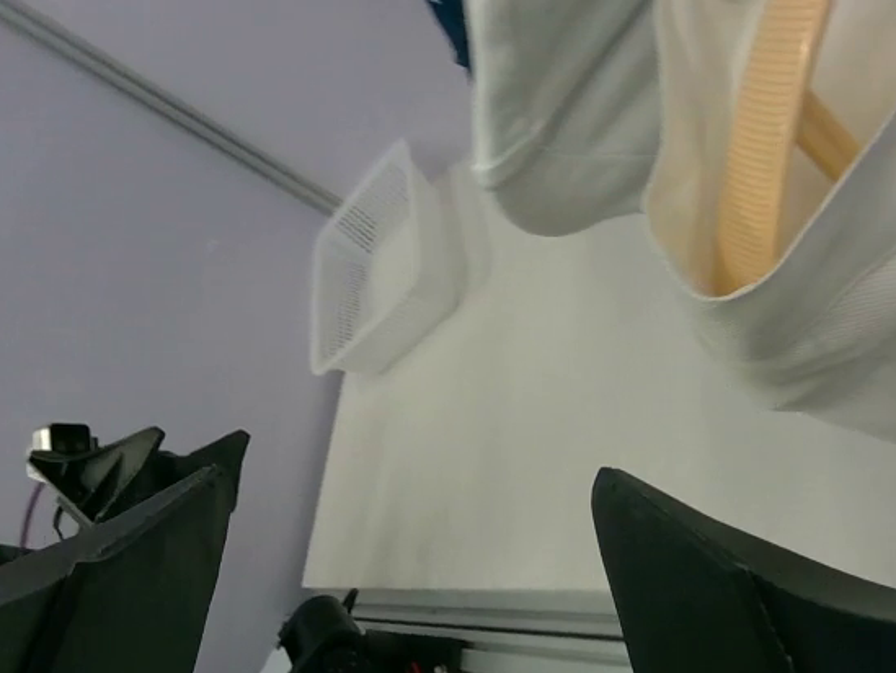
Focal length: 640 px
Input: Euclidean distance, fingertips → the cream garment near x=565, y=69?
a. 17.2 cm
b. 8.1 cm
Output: a
